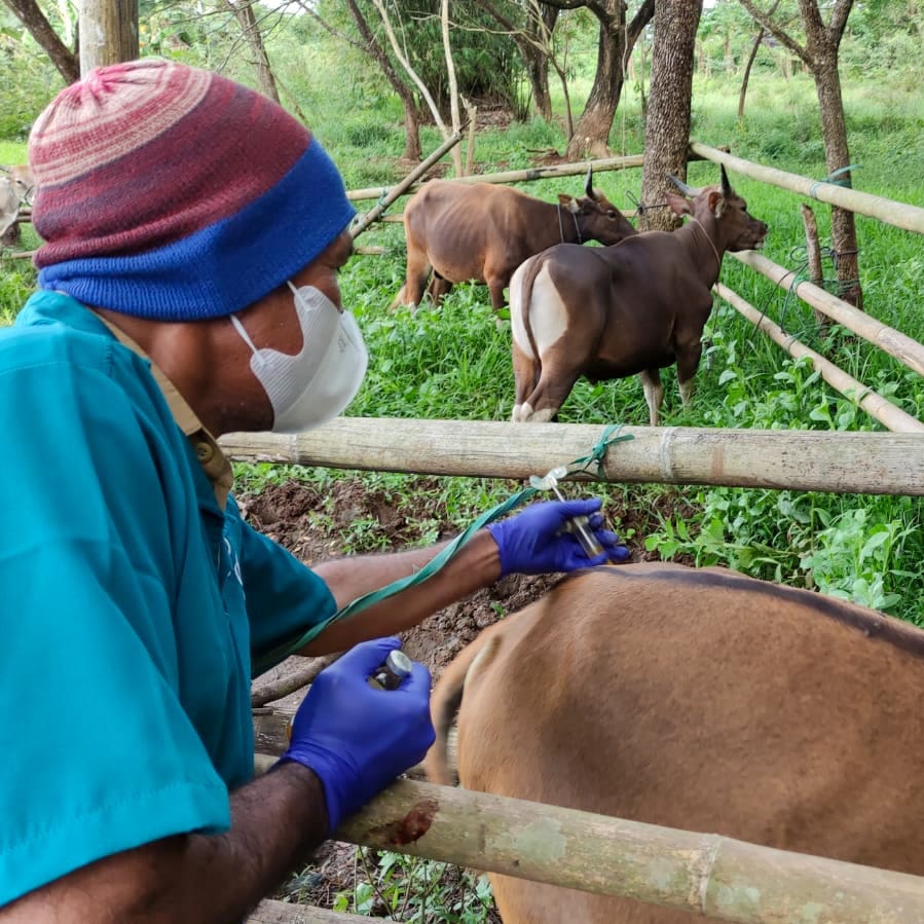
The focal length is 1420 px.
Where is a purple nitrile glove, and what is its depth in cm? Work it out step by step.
Position in the image: (360, 728)
Opposite edges: (329, 826), (399, 641)
Apparent size = sqrt((399 - 329)^2 + (826 - 641)^2) = 198 px
Physical size: about 15.4 cm
Depth = focal length * physical size / apparent size = 1420 * 15.4 / 198 = 110.4 cm
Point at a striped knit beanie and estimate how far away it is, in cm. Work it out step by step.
Position in the image: (177, 192)
Opposite edges: (35, 177), (353, 211)
Apparent size = sqrt((353 - 35)^2 + (211 - 177)^2) = 320 px
Physical size: about 23.4 cm
Depth = focal length * physical size / apparent size = 1420 * 23.4 / 320 = 103.8 cm
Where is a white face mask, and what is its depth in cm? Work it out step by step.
Position in the image: (312, 365)
Opposite edges: (289, 432), (331, 301)
Apparent size = sqrt((331 - 289)^2 + (432 - 301)^2) = 138 px
Physical size: about 11.1 cm
Depth = focal length * physical size / apparent size = 1420 * 11.1 / 138 = 114.2 cm
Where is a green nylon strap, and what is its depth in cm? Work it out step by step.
Position in the image: (444, 553)
Opposite edges: (253, 673), (629, 433)
Apparent size = sqrt((629 - 253)^2 + (673 - 433)^2) = 446 px
Physical size: about 42.8 cm
Depth = focal length * physical size / apparent size = 1420 * 42.8 / 446 = 136.3 cm
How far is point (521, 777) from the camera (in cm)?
128.2
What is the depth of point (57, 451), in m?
0.910
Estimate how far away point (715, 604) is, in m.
1.327
